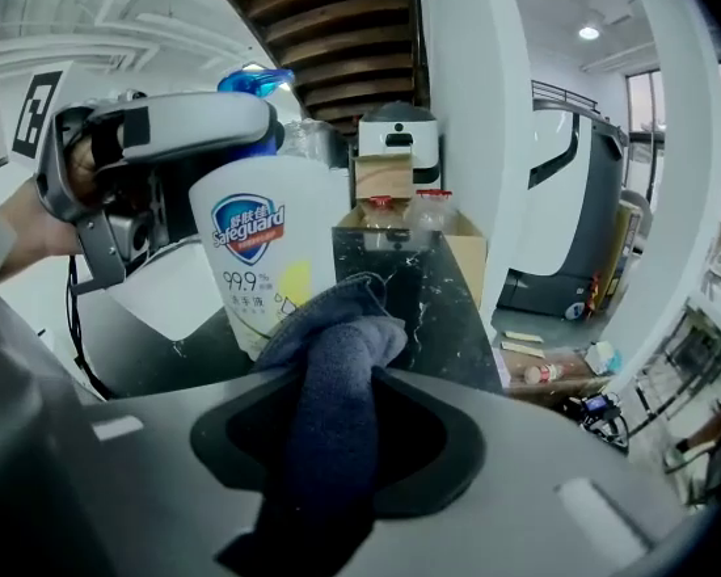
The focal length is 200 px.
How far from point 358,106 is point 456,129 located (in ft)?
4.919

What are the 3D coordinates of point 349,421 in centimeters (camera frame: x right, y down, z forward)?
(-0.4, 5.4, 7.4)

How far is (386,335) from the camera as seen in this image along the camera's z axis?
0.392 ft

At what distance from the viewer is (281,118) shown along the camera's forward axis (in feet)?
9.482

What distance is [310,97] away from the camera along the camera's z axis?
60.38 inches

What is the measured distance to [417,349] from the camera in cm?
16.6

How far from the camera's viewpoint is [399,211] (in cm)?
101.4

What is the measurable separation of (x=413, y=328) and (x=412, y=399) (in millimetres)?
118

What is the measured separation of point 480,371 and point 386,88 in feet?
7.787

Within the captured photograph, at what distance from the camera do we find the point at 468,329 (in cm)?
18.0

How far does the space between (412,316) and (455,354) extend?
57 mm

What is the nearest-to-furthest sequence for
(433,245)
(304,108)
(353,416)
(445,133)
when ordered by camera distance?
(353,416) → (433,245) → (445,133) → (304,108)

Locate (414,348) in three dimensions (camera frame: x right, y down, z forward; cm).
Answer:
(4.7, 5.2, 16.7)

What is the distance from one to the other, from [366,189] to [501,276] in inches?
29.96

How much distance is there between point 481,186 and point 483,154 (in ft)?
0.408

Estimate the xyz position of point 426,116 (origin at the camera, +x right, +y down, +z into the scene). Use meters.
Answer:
(0.425, -1.023, 0.919)

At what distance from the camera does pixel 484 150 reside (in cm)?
56.7

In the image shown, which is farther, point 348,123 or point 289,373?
point 348,123

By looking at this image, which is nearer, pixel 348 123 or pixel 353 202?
pixel 353 202

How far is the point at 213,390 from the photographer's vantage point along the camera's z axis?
0.211 feet

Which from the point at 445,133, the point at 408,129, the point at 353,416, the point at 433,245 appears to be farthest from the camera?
the point at 445,133

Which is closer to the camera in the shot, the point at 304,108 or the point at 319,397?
the point at 319,397

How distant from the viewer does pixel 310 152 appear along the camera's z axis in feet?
4.011
